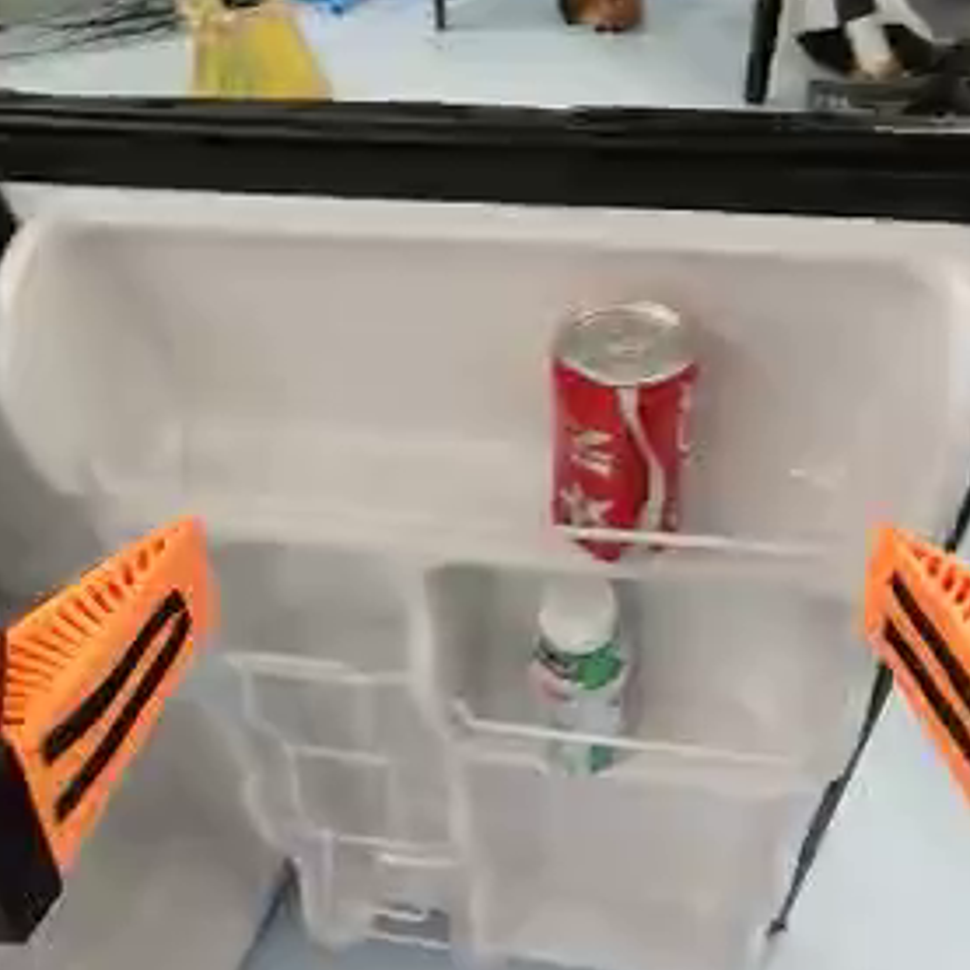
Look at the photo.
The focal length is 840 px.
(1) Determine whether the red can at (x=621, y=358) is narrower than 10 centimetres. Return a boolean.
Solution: True
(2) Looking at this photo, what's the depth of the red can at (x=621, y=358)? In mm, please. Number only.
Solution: 305
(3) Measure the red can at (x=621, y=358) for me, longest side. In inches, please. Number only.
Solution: 3.6
